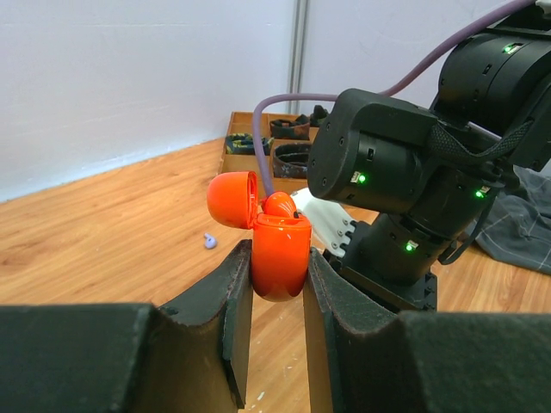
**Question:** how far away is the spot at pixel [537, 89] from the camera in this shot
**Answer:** Around 6.9 inches.

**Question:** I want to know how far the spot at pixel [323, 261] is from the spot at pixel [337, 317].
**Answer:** Around 1.9 inches.

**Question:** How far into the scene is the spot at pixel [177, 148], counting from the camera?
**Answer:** Around 30.0 inches.

